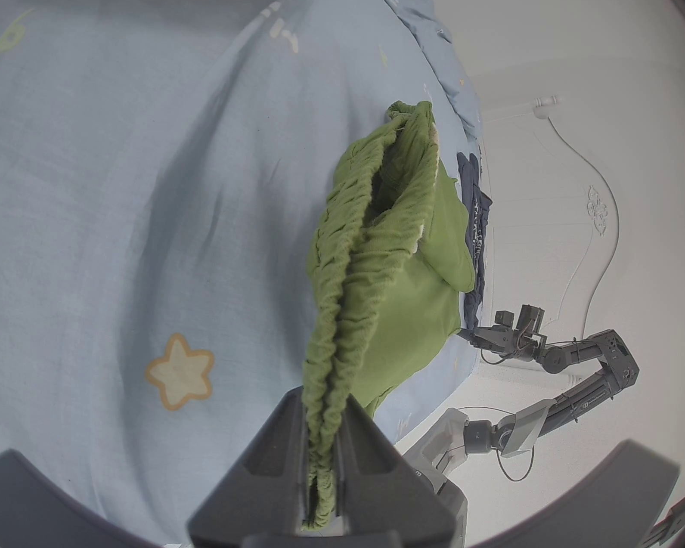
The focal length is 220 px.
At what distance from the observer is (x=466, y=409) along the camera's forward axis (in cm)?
59.5

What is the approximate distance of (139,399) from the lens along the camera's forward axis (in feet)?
0.224

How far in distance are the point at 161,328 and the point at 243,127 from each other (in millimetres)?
118

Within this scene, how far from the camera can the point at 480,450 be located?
0.398 m

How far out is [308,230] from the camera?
151 mm

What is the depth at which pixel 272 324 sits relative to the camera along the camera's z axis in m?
0.129

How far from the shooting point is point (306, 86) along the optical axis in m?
0.142

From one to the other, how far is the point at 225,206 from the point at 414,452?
17.44 inches

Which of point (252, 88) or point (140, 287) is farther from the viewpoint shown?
point (252, 88)

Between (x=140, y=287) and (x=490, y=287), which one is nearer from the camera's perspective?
(x=140, y=287)

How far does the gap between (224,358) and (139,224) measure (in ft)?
0.258

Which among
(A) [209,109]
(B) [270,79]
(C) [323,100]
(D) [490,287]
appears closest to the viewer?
(A) [209,109]

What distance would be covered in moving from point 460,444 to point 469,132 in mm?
1023

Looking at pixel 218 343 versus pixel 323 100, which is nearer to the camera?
pixel 218 343

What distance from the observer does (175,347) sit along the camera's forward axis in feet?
0.279

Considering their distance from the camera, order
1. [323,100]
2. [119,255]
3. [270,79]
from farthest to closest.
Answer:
[323,100]
[270,79]
[119,255]

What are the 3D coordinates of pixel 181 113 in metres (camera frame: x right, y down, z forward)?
(-0.079, -0.082, 0.079)

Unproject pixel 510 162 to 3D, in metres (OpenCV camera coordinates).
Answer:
(0.867, -0.559, 0.925)

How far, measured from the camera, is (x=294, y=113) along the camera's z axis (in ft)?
0.445

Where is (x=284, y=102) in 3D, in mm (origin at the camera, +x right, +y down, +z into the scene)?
(-38, -120, 128)

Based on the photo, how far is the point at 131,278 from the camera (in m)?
0.069

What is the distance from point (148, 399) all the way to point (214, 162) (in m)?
0.123

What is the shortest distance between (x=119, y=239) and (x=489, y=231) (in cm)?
120.3
